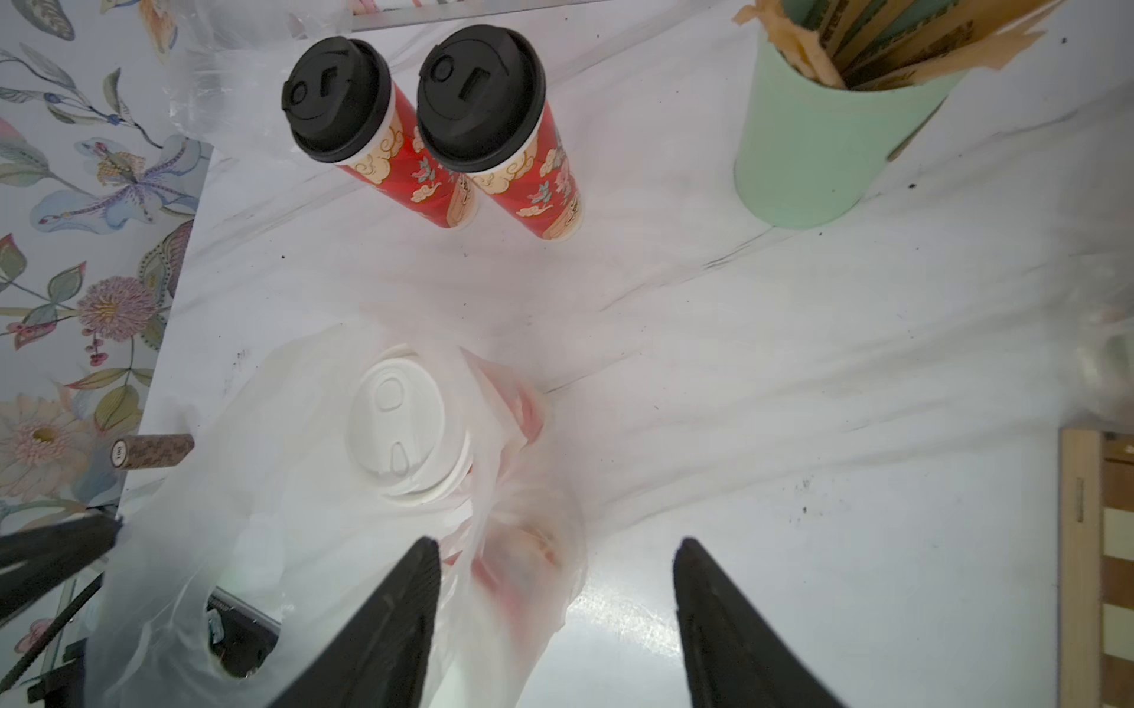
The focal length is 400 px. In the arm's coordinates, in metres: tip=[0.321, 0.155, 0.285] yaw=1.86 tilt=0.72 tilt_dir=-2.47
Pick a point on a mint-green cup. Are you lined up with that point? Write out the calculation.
Mint-green cup: at (821, 138)
Going straight down, the gripper lands at: (651, 463)
Offset right in the picture ≈ 0.117 m
Offset up in the picture ≈ 0.190 m
Picture right, in the arm's axes = (cos(yaw), sin(yaw)) = (cos(1.86), sin(1.86)) = (-0.285, 0.958)
Picture up, in the arm's axes = (-sin(yaw), cos(yaw)) = (-0.958, -0.285)
Move = offset right × picture right + offset up × picture up = 0.117 × (-0.285, 0.958) + 0.190 × (-0.958, -0.285) = (-0.215, 0.058) m
Target = tip + move = (0.321, 0.155) + (-0.215, 0.058) = (0.106, 0.213) m
Distance to move = √((-0.215)² + 0.058²) = 0.223 m
Lined up (within 0.02 m)? 0.223 ≥ 0.02, so no
